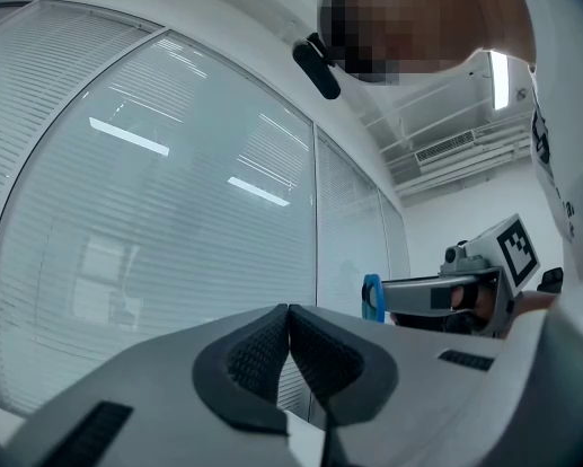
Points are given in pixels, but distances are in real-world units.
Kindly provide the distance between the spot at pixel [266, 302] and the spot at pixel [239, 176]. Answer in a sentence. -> Taking depth into account, the spot at pixel [266, 302] and the spot at pixel [239, 176] are 446 millimetres apart.
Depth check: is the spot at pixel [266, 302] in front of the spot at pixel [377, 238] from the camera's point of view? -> Yes.
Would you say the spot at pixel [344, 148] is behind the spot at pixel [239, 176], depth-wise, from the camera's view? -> Yes.
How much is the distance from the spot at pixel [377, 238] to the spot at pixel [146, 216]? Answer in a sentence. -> The real-world distance between the spot at pixel [377, 238] and the spot at pixel [146, 216] is approximately 1449 millimetres.
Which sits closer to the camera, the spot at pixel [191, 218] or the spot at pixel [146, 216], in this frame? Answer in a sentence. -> Of the two, the spot at pixel [191, 218] and the spot at pixel [146, 216], the one nearest the camera is the spot at pixel [146, 216].
